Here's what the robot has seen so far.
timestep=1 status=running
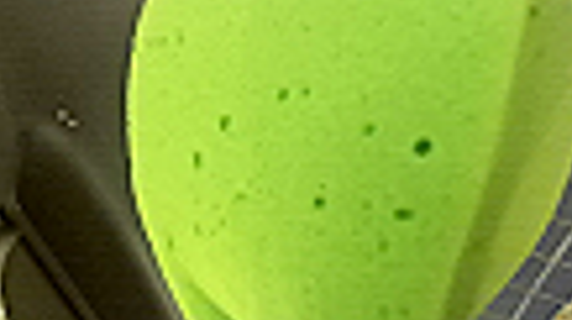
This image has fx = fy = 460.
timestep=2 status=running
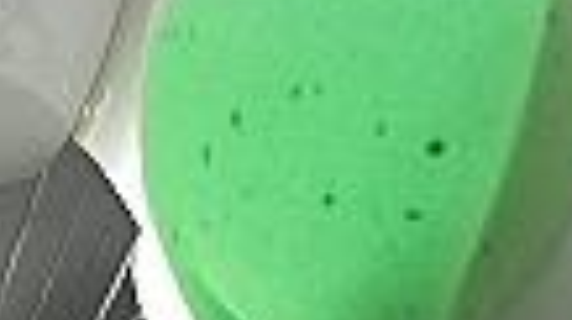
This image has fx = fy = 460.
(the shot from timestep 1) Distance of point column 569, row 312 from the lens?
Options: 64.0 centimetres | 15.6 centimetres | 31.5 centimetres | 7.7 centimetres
64.0 centimetres
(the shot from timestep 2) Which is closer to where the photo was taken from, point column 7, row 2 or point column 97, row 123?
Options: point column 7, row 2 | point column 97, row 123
point column 7, row 2
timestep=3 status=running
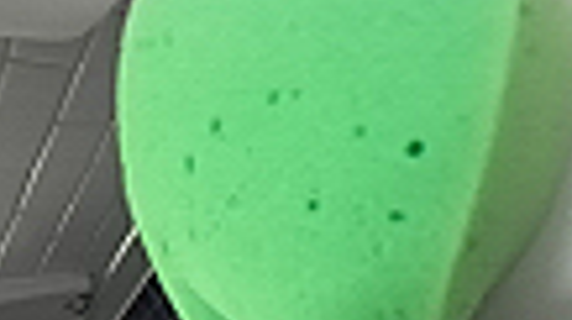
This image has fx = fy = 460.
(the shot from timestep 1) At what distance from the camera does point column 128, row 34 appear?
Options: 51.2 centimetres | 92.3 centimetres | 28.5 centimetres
28.5 centimetres
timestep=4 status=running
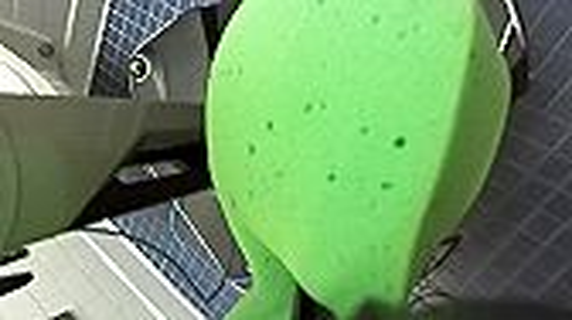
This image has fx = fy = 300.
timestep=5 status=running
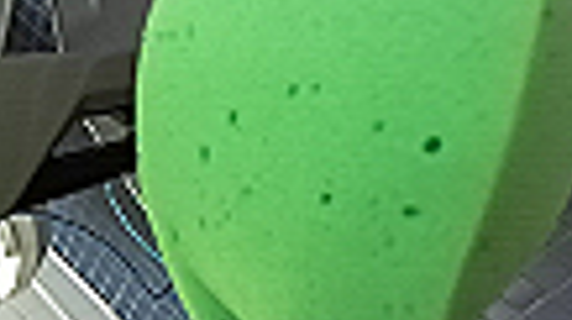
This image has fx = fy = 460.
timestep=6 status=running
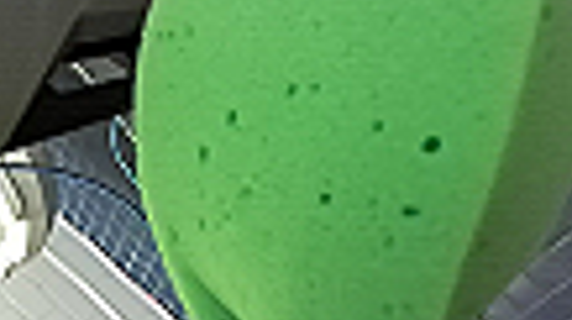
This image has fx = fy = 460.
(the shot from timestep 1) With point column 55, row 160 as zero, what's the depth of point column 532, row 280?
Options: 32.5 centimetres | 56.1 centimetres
32.5 centimetres
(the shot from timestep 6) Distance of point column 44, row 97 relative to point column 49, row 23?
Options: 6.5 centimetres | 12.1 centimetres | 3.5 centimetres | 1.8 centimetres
3.5 centimetres
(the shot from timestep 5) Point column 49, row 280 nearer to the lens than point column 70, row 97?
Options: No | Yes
No
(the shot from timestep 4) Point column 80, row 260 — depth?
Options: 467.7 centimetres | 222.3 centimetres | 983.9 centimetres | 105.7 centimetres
105.7 centimetres
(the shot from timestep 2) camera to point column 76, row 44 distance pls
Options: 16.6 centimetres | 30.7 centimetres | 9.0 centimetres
30.7 centimetres
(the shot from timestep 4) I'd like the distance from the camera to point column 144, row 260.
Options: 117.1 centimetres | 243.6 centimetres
117.1 centimetres
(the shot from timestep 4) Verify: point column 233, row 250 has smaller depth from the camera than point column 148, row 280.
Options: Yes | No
Yes
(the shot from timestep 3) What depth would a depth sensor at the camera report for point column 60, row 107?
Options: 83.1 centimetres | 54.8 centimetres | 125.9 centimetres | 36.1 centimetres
54.8 centimetres
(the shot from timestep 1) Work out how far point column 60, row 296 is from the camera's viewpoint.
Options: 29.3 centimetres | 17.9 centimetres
29.3 centimetres
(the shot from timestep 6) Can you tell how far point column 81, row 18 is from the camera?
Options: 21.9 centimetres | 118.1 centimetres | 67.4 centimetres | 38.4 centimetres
21.9 centimetres
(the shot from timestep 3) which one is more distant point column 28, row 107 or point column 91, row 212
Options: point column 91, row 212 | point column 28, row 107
point column 91, row 212
